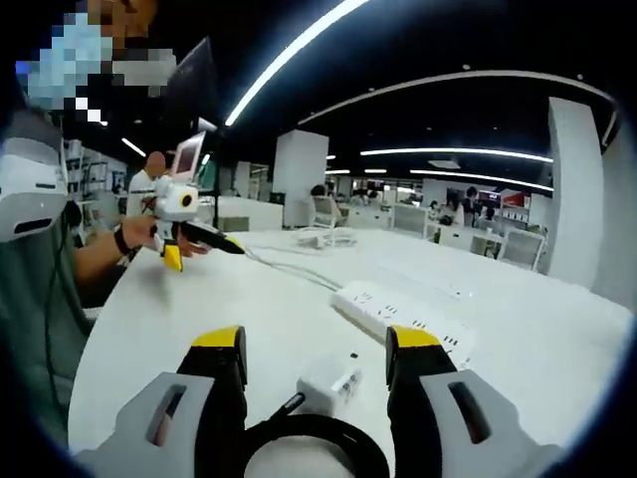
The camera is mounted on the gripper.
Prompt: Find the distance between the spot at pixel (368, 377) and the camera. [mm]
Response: 170mm.

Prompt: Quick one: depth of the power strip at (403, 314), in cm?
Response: 23.2cm.

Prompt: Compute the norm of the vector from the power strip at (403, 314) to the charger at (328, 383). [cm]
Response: 14.9cm.

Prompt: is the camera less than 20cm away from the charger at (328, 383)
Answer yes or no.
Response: Yes.

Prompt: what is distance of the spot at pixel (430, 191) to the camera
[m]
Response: 4.830m.

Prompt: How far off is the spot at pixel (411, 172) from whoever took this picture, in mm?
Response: 5021mm.

